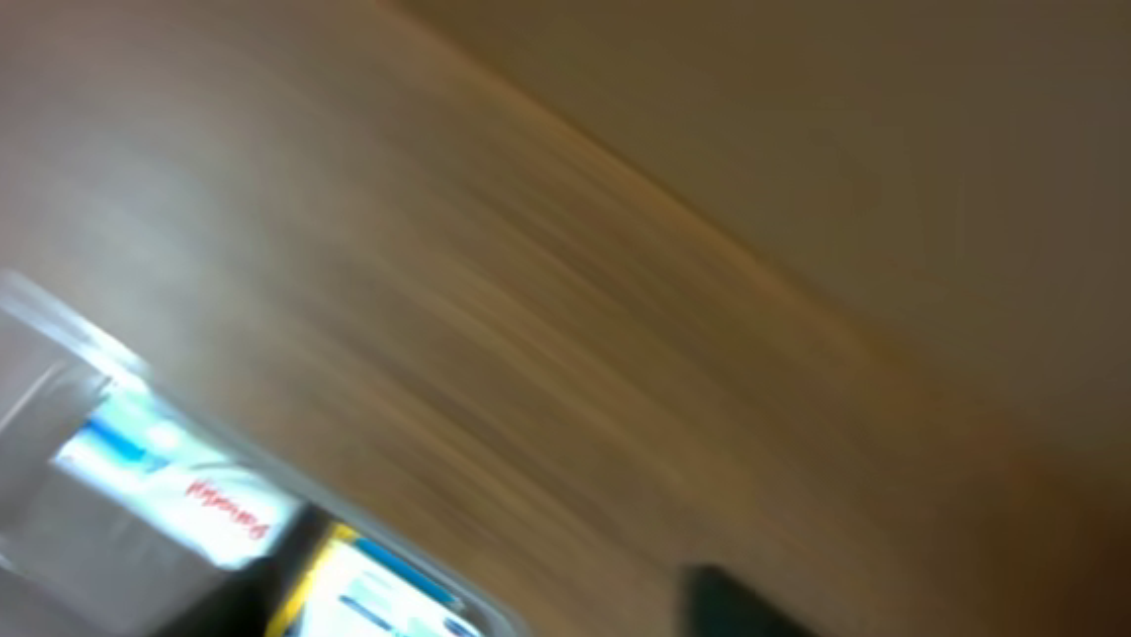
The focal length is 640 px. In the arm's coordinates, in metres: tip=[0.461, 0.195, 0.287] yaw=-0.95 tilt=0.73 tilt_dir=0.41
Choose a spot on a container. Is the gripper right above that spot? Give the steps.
Container: at (42, 556)
Going straight down, the gripper lands at: (402, 550)
Error right in the image: about -0.195 m
Error up in the image: about -0.006 m
Image right, in the arm's axes = (cos(yaw), sin(yaw)) = (cos(-0.95), sin(-0.95)) = (0.582, -0.813)
Image up, in the arm's axes = (-sin(yaw), cos(yaw)) = (0.813, 0.582)
Move = error right * image right + error up * image up = -0.195 * (0.582, -0.813) + (-0.006) * (0.813, 0.582) = (-0.118, 0.155) m
New position = tip + move = (0.461, 0.195) + (-0.118, 0.155) = (0.343, 0.350) m
Length of the move = sqrt((-0.118)^2 + 0.155^2) = 0.195 m
Lined up (within 0.02 m)? 0.195 >= 0.02, so no
